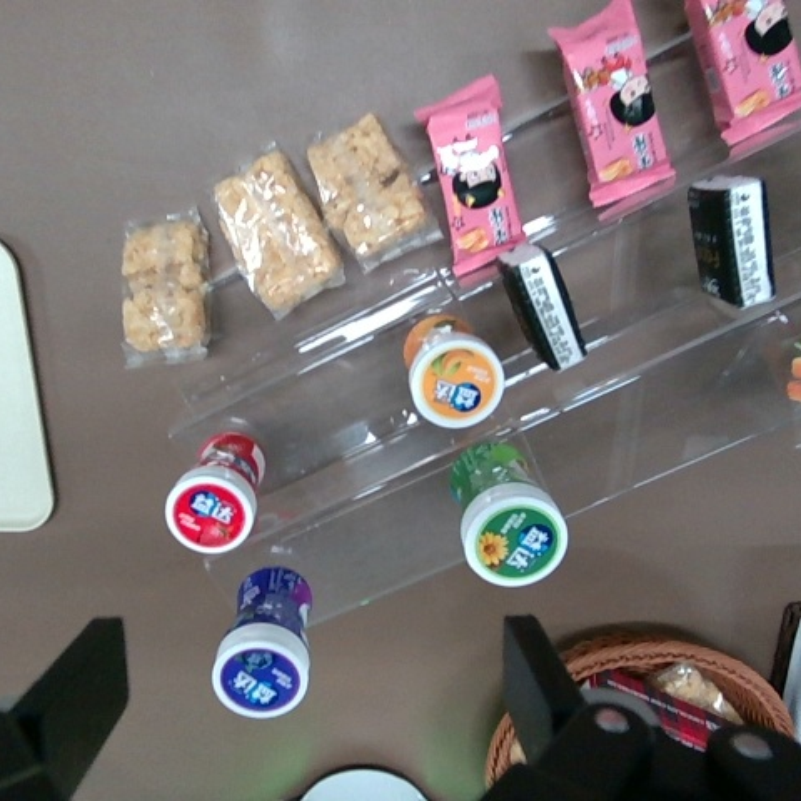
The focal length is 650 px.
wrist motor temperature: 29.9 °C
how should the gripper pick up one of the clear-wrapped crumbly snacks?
Grip it gently by the sides with low force so it doesn't get crushed.
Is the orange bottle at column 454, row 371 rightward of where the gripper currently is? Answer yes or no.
Yes.
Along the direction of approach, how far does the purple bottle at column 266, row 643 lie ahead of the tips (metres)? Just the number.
0.190
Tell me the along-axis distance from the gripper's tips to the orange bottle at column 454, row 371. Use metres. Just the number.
0.224
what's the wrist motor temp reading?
The wrist motor is at 29.9 °C.
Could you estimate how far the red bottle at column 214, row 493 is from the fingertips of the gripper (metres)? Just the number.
0.252
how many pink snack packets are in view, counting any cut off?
three
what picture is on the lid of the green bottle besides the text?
a yellow flower
